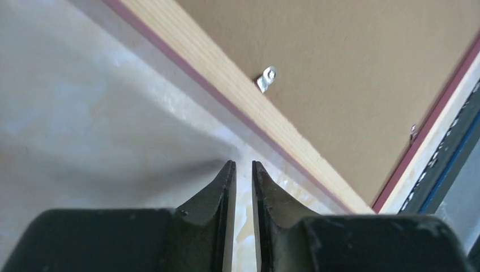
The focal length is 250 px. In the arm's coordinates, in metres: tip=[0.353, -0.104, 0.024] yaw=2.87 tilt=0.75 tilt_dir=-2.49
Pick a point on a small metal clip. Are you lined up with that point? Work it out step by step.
Small metal clip: at (265, 79)
Spot straight below the gripper: (235, 161)
Gap right in the image ≈ 0.019 m
Gap up in the image ≈ 0.052 m
Image right, in the arm's axes = (cos(yaw), sin(yaw)) = (cos(2.87), sin(2.87)) = (-0.963, 0.268)
Image up, in the arm's axes = (-sin(yaw), cos(yaw)) = (-0.268, -0.963)
Move = gap right × image right + gap up × image up = 0.019 × (-0.963, 0.268) + 0.052 × (-0.268, -0.963) = (-0.032, -0.045) m
Target = tip + move = (0.353, -0.104) + (-0.032, -0.045) = (0.321, -0.149) m
Length of the move = √((-0.032)² + (-0.045)²) = 0.055 m
Lined up (within 0.02 m)? 0.055 ≥ 0.02, so no
